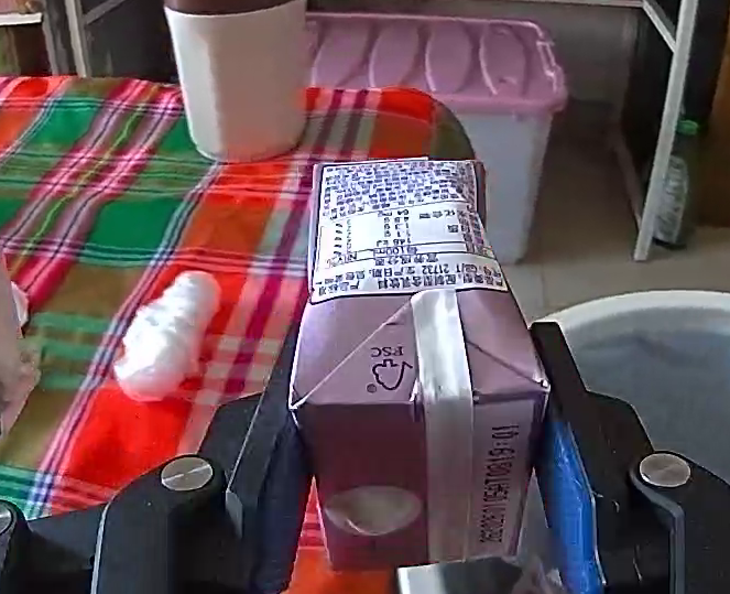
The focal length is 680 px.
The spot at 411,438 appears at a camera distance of 95 millimeters.
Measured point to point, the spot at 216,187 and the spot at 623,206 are 1051 millimeters apart.
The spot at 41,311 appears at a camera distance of 294 millimeters.
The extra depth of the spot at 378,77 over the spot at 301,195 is 595 millimeters.
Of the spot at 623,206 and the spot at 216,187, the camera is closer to the spot at 216,187.
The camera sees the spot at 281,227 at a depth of 346 millimeters.
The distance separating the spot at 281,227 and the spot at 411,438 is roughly 262 millimeters.
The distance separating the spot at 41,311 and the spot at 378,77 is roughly 765 millimeters.
